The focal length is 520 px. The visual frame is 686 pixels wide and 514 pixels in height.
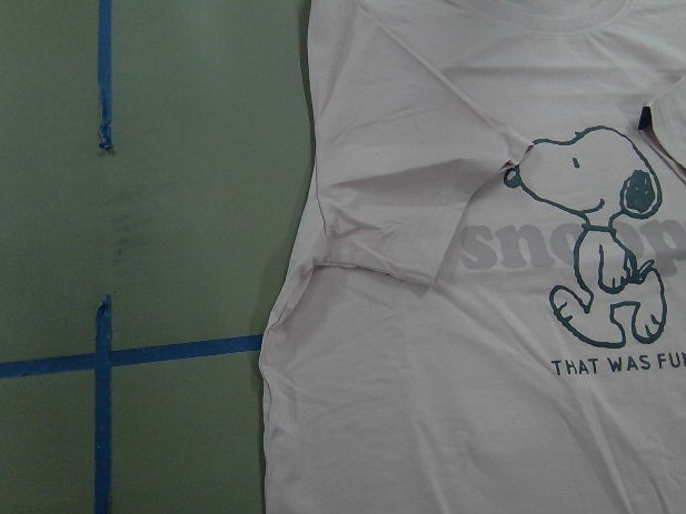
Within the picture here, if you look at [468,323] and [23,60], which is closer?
[468,323]

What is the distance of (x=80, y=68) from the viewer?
1.274ft

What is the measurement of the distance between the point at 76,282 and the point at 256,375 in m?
0.14

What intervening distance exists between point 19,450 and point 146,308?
111 mm

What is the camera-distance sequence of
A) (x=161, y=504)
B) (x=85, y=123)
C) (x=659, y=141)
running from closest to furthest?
(x=161, y=504) < (x=85, y=123) < (x=659, y=141)

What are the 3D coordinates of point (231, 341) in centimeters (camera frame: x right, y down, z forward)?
(-7.3, 5.6, 34.0)

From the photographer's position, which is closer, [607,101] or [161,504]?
[161,504]

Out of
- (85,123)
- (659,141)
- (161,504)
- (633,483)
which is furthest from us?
(659,141)

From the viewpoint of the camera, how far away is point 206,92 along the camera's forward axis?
390mm

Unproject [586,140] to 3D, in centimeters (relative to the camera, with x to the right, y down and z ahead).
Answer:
(19.1, -9.2, 40.5)

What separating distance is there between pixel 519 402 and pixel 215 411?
199 mm

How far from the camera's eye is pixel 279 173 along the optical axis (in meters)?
0.38

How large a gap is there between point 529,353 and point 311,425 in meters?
0.15

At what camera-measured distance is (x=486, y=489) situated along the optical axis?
326 millimetres

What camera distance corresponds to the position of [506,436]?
13.22 inches

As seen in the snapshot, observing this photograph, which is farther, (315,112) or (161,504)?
(315,112)

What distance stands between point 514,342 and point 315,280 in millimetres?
143

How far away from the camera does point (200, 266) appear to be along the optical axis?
353 millimetres

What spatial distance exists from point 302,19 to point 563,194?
24.6 cm

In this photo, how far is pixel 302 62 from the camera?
0.41 m

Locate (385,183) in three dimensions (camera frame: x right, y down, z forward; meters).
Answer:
(0.031, -0.054, 0.380)

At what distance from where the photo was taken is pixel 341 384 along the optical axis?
335 millimetres

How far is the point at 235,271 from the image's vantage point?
1.161ft
